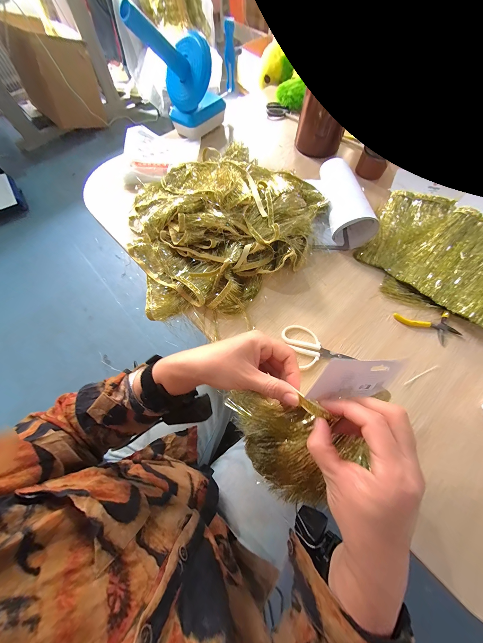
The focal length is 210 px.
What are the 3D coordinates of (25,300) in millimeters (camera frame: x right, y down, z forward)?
(-1498, -143, 1478)

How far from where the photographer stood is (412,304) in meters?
0.419

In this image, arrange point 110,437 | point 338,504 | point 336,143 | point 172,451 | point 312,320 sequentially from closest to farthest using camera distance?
point 338,504
point 110,437
point 312,320
point 172,451
point 336,143

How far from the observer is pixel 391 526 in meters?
0.154

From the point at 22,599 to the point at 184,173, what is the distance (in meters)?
0.597

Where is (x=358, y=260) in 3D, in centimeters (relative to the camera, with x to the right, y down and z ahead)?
(25.9, -13.4, 47.1)

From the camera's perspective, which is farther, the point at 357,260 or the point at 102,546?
the point at 357,260

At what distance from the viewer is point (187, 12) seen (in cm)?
149.4

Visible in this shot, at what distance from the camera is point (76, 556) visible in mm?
179

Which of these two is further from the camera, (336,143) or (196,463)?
(336,143)

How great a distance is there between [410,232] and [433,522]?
0.510 meters

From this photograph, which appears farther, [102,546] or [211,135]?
[211,135]

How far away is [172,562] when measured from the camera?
218 millimetres

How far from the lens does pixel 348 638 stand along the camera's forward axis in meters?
0.177

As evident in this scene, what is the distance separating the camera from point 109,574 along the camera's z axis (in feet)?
0.600

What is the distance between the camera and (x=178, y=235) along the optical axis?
0.410 metres

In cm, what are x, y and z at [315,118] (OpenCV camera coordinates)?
(19.4, -53.2, 55.8)

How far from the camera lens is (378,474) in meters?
0.161

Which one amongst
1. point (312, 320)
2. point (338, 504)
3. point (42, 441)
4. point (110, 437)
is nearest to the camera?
point (338, 504)

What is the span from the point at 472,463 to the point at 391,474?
305mm

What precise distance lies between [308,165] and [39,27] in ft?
8.163

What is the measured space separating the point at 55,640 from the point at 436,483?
0.452m

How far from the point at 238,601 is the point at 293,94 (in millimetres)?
1160
